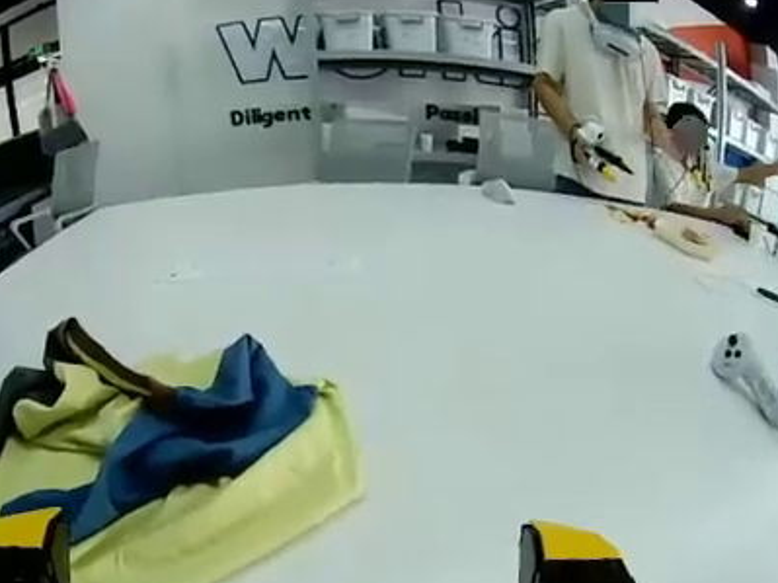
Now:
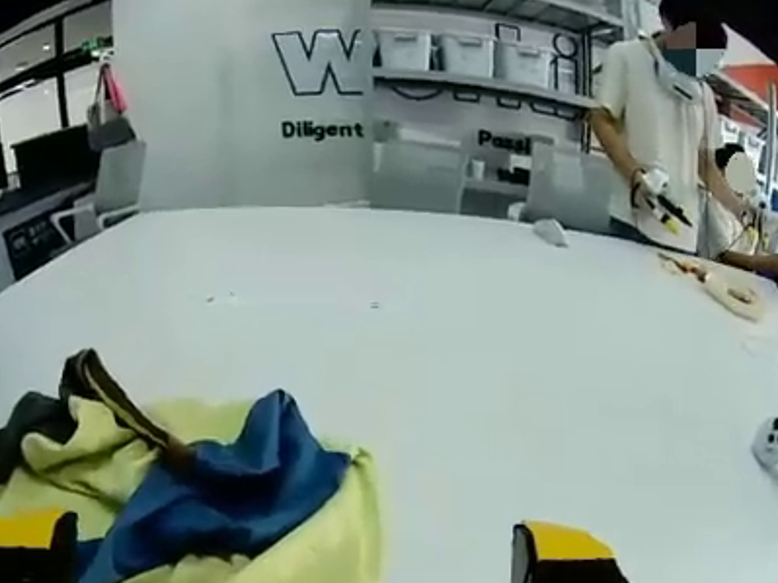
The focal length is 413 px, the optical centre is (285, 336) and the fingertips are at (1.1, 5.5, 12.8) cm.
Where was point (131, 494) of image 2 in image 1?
[118, 435]
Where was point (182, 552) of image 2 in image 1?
[171, 484]
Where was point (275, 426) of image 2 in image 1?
[246, 366]
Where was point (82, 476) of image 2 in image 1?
[71, 434]
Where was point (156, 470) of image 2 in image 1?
[141, 415]
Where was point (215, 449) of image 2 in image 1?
[193, 391]
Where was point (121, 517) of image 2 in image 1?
[111, 455]
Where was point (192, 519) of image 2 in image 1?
[176, 451]
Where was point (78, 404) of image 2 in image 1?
[64, 368]
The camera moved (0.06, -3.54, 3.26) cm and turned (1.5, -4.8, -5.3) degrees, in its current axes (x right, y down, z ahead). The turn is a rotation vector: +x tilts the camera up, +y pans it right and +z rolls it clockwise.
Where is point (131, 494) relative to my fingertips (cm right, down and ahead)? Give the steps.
Same point in image 1: (118, 435)
Lens distortion: too large to triangulate
Depth by eye ≈ 24.8 cm
Right of the camera ≈ -10.3 cm
Down from the camera ≈ 10.5 cm
Offset = (right, down, depth) - fingertips = (-10.3, 10.5, 24.8) - (1.1, 5.5, 12.8) = (-11.4, 5.0, 12.0) cm
Between the fingers? no
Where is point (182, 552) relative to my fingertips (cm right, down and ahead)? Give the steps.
Same point in image 1: (171, 484)
Lens distortion: too large to triangulate
Depth by eye ≈ 22.4 cm
Right of the camera ≈ -6.3 cm
Down from the camera ≈ 13.3 cm
Offset = (right, down, depth) - fingertips = (-6.3, 13.3, 22.4) - (1.1, 5.5, 12.8) = (-7.4, 7.8, 9.6) cm
Between the fingers? no
